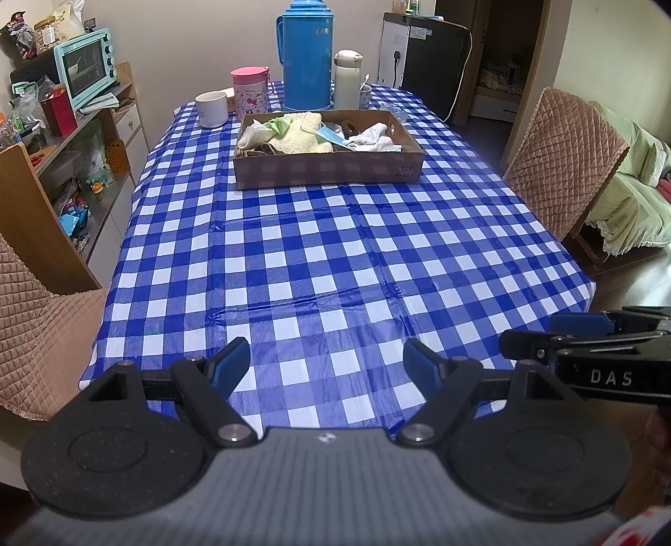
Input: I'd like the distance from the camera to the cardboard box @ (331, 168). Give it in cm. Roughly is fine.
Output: 52 centimeters.
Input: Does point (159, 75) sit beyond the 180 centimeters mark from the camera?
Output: No
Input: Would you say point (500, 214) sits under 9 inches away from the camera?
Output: No
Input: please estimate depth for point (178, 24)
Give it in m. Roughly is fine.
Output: 0.97 meters, roughly.
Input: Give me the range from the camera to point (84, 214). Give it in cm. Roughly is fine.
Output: About 79 centimeters from the camera.
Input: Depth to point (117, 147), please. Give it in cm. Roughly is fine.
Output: Depth: 105 centimeters.
